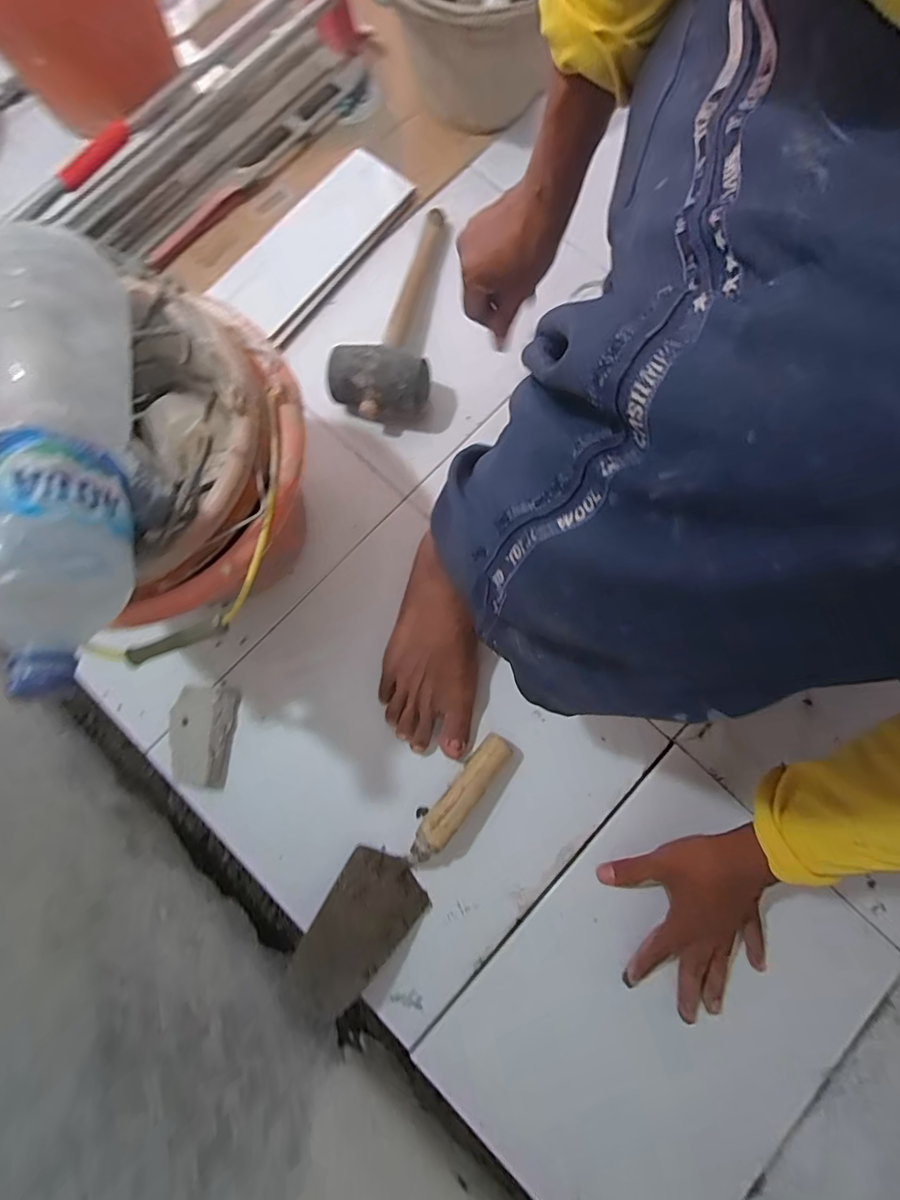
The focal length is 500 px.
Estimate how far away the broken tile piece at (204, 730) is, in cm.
53.3
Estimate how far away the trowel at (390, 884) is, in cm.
49.1
